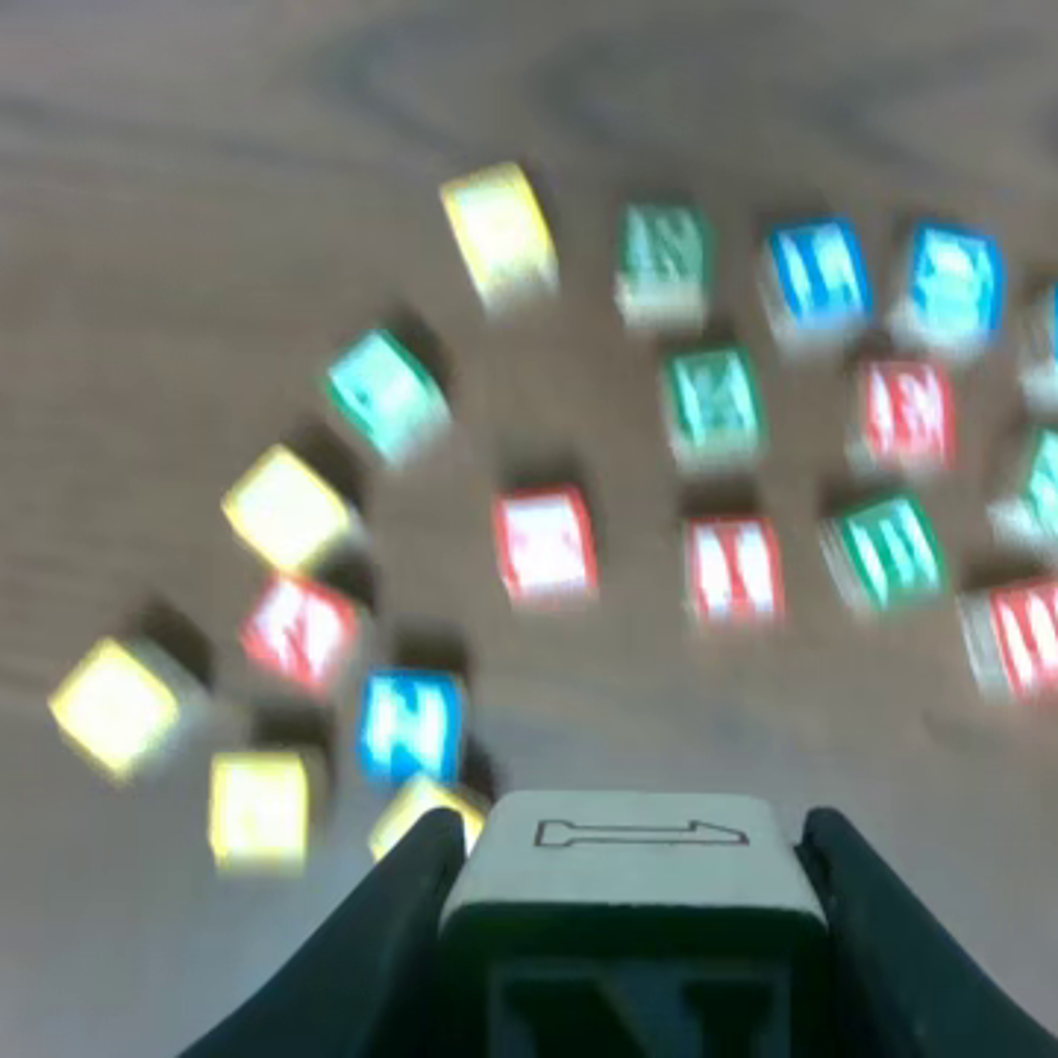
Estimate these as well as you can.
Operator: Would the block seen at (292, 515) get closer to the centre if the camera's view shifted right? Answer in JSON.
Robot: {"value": "no"}
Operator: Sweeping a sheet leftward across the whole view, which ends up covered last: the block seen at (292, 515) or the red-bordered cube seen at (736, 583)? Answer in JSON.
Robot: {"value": "the block"}
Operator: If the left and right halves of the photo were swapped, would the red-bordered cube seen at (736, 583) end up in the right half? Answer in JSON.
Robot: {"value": "no"}
